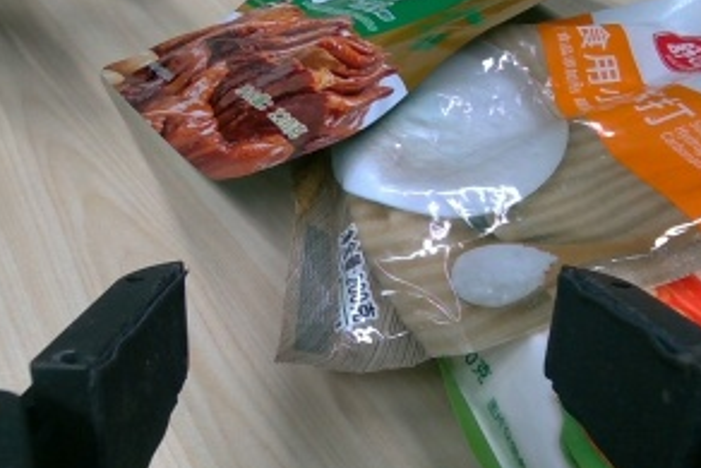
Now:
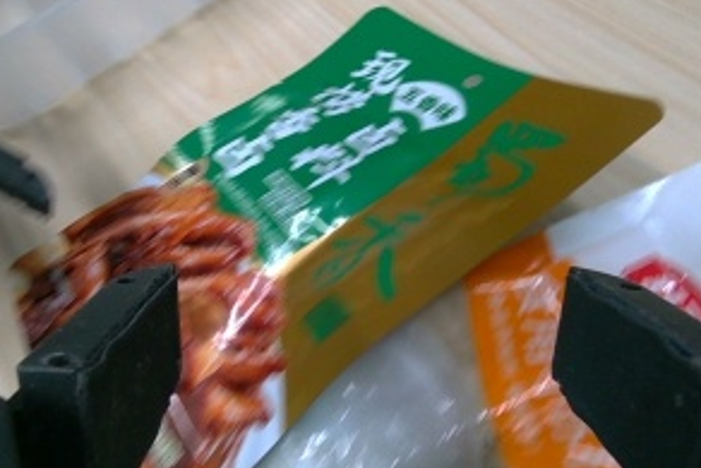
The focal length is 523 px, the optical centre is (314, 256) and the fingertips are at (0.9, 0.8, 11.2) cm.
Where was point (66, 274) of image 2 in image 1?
[163, 65]
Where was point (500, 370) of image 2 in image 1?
[568, 87]
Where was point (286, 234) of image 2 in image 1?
[380, 18]
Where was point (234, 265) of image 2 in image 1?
[337, 32]
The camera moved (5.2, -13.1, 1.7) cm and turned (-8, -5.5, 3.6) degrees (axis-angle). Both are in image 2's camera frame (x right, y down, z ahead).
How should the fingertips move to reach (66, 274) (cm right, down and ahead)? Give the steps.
Match in image 1: (163, 65)
Lens distortion: small
Without the rotation = (163, 65) rotated by (8, 5.5, -3.6) degrees = (194, -8)
Parallax in y = -8 - 274 = -282 px
Pixels from centre = -8 - 256 = -264 px
Depth = (focal length * move down - pixels from centre * move ahead) / parallax = (523 * (-13.1) - (-264) * 1.7) / (-282) = (-6851.3 - (-448.8)) / (-282) = -6402.5 / (-282) = 22.7 cm
Right of the camera = (x - centre x) * depth / focal length = (66 - 314) * 22.7 / 523 = -10.8 cm
Down from the camera = (y - centre y) * depth / focal length = (274 - 256) * 22.7 / 523 = 0.8 cm
Offset = (right, down, depth) - fingertips = (-10.8, 0.8, 22.7) - (0.9, 0.8, 11.2) = (-11.7, 0.0, 11.5) cm
Would closing now pinch that exact spot? no
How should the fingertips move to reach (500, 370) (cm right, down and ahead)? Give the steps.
Match in image 1: (568, 87)
Lens distortion: small
Without the rotation = (568, 87) rotated by (8, 5.5, -3.6) degrees = (637, -30)
Parallax in y = -30 - 370 = -400 px
Pixels from centre = -30 - 256 = -286 px
Depth = (focal length * move down - pixels from centre * move ahead) / parallax = (523 * (-13.1) - (-286) * 1.7) / (-400) = (-6851.3 - (-486.2)) / (-400) = -6365.1 / (-400) = 15.9 cm
Right of the camera = (x - centre x) * depth / focal length = (500 - 314) * 15.9 / 523 = 5.7 cm
Down from the camera = (y - centre y) * depth / focal length = (370 - 256) * 15.9 / 523 = 3.5 cm
Offset = (right, down, depth) - fingertips = (5.7, 3.5, 15.9) - (0.9, 0.8, 11.2) = (4.8, 2.7, 4.7) cm
Would closing now pinch that exact spot? no
